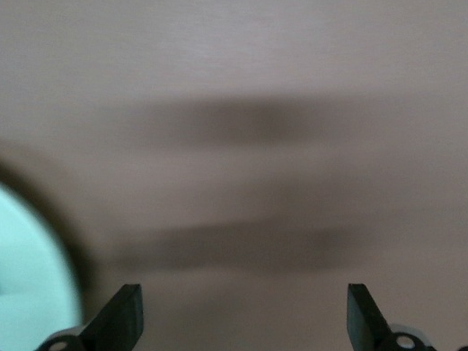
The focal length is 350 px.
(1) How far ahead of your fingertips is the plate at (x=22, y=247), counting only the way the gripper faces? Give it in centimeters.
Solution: 4.7 cm
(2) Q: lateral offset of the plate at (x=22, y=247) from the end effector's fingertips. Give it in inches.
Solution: 5.5 in to the left
